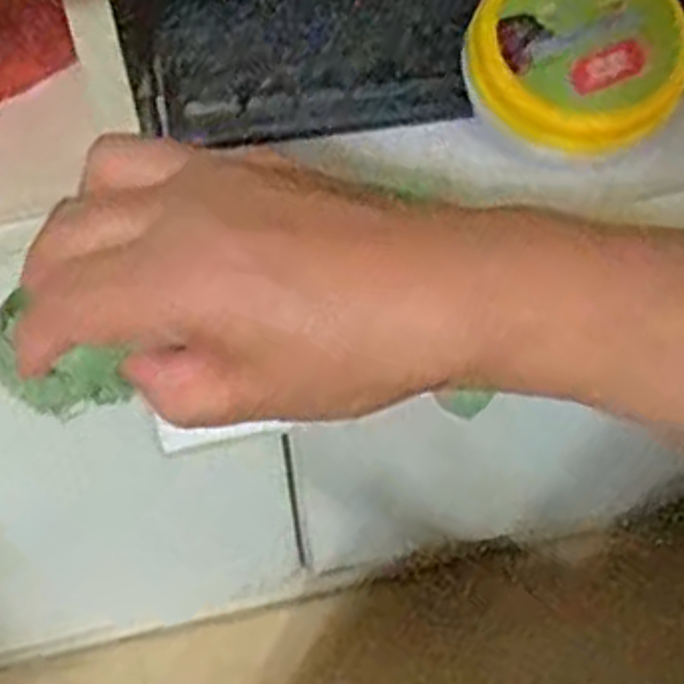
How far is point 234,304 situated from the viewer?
1.025 feet

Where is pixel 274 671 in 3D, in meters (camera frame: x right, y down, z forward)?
(-0.063, 0.308, 1.031)

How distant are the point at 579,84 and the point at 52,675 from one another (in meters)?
0.802

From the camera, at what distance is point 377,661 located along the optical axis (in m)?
1.027

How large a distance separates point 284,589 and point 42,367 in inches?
27.42

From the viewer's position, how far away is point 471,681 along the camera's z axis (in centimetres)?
101.4

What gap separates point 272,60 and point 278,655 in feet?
2.208

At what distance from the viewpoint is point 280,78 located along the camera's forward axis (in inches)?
19.99

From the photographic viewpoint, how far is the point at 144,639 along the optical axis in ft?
3.439

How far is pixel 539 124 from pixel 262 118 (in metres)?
0.125

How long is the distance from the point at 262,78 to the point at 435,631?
0.652 meters

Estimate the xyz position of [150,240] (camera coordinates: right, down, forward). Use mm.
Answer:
(-54, -29, 314)

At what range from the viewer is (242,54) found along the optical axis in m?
0.506

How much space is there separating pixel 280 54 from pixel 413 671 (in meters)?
0.679

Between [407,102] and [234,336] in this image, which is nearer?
[234,336]

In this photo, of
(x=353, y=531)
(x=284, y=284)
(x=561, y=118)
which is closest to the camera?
(x=284, y=284)

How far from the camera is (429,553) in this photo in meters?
1.005

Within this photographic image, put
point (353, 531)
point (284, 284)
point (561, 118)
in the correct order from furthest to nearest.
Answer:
point (353, 531)
point (561, 118)
point (284, 284)

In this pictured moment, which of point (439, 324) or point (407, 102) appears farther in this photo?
point (407, 102)

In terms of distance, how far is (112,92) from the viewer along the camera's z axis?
50.6cm

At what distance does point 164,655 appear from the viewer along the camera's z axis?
104.4 centimetres

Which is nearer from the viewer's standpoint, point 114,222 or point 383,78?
point 114,222

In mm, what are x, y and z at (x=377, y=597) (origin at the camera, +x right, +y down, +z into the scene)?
(33, 237, 1027)
